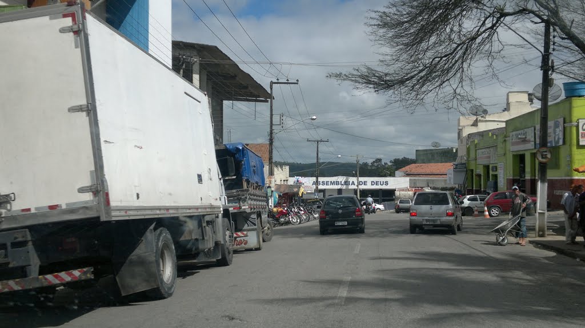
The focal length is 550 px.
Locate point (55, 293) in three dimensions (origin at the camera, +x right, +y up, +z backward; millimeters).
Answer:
(-3712, -2028, -8578)

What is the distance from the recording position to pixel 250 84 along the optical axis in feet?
114

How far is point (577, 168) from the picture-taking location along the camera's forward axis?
19.0m

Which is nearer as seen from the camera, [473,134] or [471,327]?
[471,327]

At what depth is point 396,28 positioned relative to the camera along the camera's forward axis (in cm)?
1869

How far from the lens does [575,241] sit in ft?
53.4

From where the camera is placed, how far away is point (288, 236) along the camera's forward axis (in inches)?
895

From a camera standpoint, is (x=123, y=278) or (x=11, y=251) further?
(x=123, y=278)

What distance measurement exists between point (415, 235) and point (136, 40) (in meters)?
13.0

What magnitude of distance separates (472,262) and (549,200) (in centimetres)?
2414

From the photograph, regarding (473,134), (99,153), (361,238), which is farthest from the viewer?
(473,134)

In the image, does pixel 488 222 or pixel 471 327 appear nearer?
pixel 471 327

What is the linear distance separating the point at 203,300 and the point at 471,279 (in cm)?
496

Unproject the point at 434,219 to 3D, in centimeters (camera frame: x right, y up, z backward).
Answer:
(532, -210, -2055)

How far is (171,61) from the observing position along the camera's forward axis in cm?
2302

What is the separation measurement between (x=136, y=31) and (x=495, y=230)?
49.0 ft

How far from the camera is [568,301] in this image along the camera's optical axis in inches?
324

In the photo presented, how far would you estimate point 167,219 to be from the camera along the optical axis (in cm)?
900

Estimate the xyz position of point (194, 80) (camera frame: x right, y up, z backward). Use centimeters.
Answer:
(-528, 453, -2958)

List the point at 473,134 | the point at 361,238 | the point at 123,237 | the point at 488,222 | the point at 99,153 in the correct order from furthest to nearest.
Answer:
1. the point at 473,134
2. the point at 488,222
3. the point at 361,238
4. the point at 123,237
5. the point at 99,153

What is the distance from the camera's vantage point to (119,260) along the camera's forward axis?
7.58 metres

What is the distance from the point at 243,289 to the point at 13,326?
141 inches

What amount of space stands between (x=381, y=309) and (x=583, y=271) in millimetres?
6298
